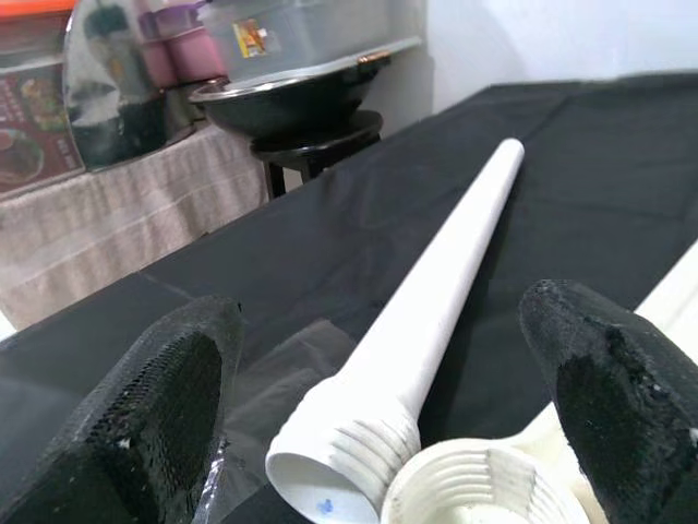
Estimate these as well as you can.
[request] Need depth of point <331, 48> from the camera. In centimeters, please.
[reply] 71.4 cm.
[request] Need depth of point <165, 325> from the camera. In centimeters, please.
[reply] 7.8 cm.
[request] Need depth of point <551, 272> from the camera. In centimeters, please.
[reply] 27.4 cm.
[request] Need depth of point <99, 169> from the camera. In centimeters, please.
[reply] 82.0 cm.
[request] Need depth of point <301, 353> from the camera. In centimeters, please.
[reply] 25.0 cm.
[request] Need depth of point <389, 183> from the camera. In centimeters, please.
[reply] 45.4 cm.
